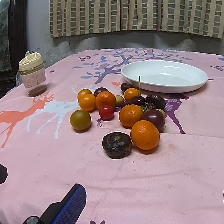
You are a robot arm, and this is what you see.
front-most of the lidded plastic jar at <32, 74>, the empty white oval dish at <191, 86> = empty white oval dish
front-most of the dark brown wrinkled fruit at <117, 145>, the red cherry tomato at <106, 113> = dark brown wrinkled fruit
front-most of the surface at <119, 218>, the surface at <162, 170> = surface at <119, 218>
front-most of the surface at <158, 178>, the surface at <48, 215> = surface at <48, 215>
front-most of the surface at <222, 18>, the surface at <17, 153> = surface at <17, 153>
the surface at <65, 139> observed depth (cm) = 30.1
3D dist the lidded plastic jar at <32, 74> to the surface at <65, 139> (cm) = 28.7
